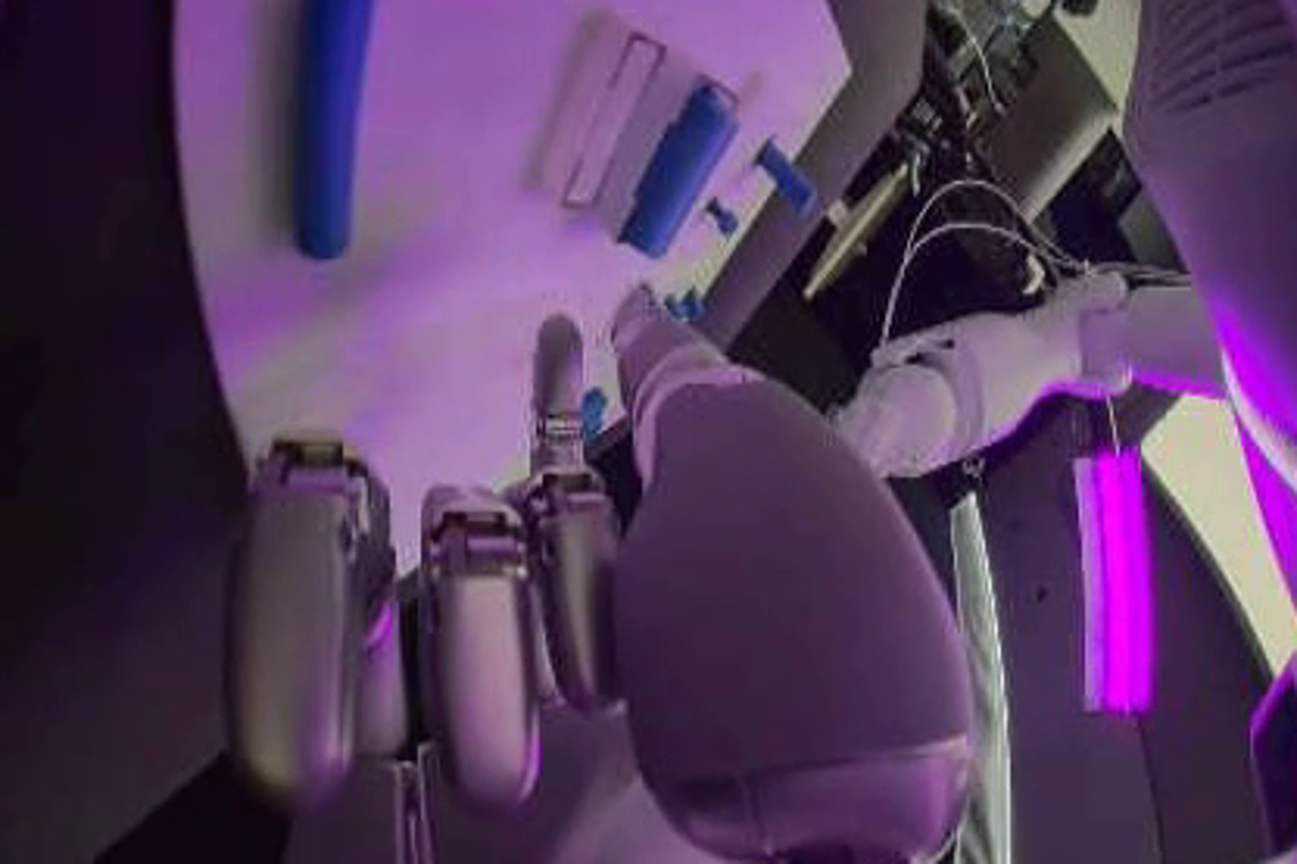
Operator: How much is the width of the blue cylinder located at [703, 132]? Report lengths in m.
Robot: ~0.022 m
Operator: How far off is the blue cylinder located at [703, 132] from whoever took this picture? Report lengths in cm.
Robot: ~13.8 cm
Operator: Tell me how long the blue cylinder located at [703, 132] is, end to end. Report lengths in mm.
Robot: ~62 mm
